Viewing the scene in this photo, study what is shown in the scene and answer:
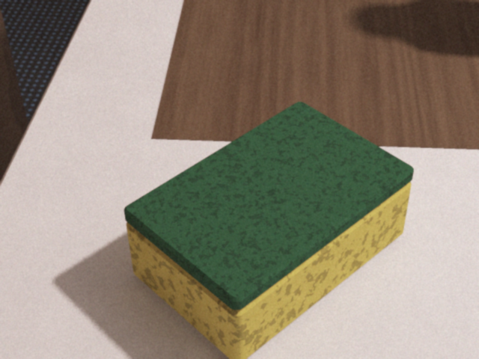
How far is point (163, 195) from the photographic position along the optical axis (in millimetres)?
282

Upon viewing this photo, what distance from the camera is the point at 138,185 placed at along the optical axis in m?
0.337

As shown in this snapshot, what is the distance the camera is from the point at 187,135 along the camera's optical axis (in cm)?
36.0

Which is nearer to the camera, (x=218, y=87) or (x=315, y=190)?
(x=315, y=190)

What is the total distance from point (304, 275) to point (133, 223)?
6.0cm

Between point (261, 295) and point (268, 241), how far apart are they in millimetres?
18

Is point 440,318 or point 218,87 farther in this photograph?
point 218,87

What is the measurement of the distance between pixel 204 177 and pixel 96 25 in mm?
176

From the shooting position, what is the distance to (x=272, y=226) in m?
0.270

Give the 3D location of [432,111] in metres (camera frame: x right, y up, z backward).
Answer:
(0.088, 0.031, -0.371)

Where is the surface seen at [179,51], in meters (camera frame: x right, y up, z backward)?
(-0.030, 0.064, -0.410)

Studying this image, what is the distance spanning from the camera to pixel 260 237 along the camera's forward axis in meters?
0.266

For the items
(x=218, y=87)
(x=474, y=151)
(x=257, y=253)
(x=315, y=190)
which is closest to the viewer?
(x=257, y=253)

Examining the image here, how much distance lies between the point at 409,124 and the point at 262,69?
0.079 meters

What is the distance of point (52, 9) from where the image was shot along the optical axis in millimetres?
2269

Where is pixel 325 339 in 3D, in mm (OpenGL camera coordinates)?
(30, -55, -278)

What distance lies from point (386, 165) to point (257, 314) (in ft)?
0.245

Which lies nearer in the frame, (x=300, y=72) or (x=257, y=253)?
(x=257, y=253)

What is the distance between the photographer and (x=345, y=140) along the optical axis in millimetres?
303

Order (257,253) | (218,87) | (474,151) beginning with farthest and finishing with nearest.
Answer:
(218,87) > (474,151) > (257,253)

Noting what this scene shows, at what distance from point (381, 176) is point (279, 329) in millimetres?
64

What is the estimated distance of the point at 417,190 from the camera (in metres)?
0.332

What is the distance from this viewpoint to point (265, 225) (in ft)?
0.887
